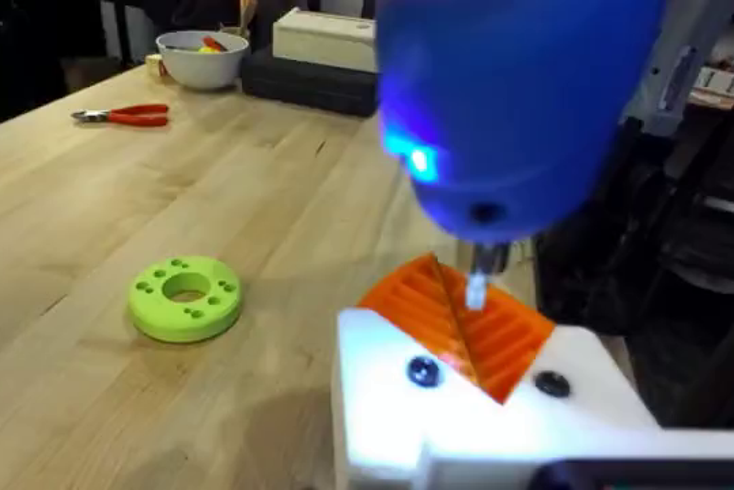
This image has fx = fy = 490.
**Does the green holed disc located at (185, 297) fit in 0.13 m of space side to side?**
yes

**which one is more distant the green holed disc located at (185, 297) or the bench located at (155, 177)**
the bench

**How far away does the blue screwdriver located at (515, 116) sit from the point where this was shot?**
about 7.2 cm

